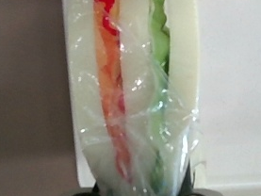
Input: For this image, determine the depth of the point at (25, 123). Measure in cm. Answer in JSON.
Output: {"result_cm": 31.0}
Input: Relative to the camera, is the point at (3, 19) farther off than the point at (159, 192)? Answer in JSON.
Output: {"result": true}
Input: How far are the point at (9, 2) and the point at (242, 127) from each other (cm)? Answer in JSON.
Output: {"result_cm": 20.9}
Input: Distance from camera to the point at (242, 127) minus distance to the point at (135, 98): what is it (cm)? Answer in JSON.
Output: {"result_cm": 18.3}
